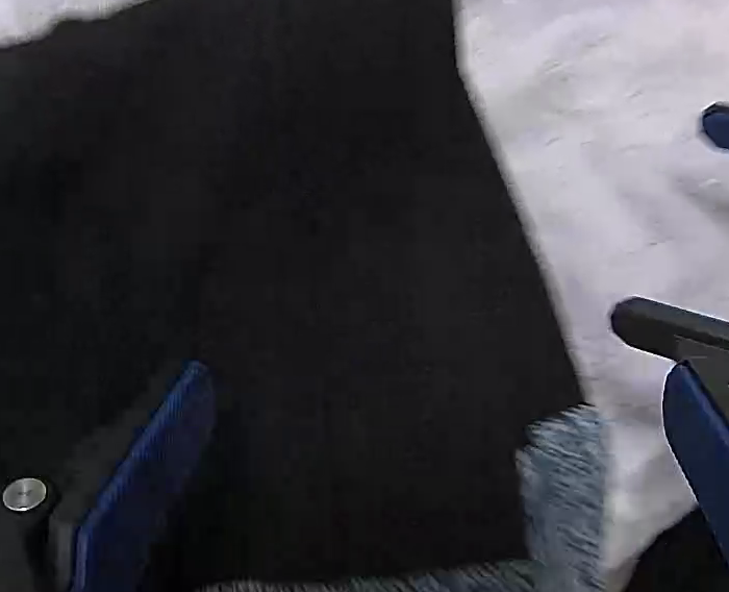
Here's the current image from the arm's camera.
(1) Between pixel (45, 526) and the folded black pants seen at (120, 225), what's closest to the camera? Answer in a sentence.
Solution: Of pixel (45, 526) and the folded black pants seen at (120, 225), the one in front from the camera's view is pixel (45, 526).
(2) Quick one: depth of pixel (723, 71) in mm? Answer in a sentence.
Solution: Seen from the camera, pixel (723, 71) lies at a depth of 228 millimeters.
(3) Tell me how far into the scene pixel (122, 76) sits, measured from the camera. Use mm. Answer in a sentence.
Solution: The camera is separated from pixel (122, 76) by 191 millimeters.
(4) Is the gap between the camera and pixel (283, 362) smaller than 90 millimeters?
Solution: No.
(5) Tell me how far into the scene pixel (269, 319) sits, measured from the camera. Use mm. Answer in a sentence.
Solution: Measured from the camera, pixel (269, 319) is 178 millimeters away.
